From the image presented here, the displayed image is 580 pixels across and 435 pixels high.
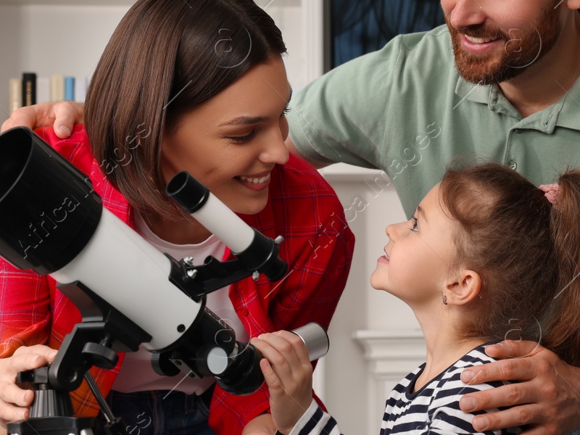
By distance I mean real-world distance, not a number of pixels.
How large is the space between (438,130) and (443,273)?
360mm

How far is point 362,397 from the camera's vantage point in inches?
105

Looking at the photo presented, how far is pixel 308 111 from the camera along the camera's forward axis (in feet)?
5.20

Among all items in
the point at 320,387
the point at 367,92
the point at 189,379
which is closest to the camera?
the point at 189,379

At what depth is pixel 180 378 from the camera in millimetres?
1261

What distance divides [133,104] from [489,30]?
1.88 feet

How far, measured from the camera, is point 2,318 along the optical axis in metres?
1.10

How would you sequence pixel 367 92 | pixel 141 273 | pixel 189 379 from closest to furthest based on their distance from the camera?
pixel 141 273 → pixel 189 379 → pixel 367 92

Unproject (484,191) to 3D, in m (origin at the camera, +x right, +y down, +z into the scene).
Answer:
(0.25, -0.03, 1.17)

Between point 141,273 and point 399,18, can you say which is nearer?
point 141,273

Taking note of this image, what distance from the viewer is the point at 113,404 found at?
1.26 m

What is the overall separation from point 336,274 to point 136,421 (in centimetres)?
34

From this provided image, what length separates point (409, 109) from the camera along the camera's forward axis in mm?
1475

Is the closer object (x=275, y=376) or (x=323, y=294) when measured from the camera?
(x=275, y=376)

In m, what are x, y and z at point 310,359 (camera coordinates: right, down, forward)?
(0.02, 0.15, 1.01)

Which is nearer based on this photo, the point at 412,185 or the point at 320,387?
the point at 412,185

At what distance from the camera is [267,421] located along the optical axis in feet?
3.98

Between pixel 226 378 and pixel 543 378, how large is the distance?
37 cm

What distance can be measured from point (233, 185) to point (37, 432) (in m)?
0.43

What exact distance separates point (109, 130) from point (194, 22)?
0.17 metres

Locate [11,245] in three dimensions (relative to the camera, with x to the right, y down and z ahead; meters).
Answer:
(-0.24, 0.02, 0.83)

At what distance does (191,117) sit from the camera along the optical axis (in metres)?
1.16

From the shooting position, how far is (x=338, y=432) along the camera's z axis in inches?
38.8
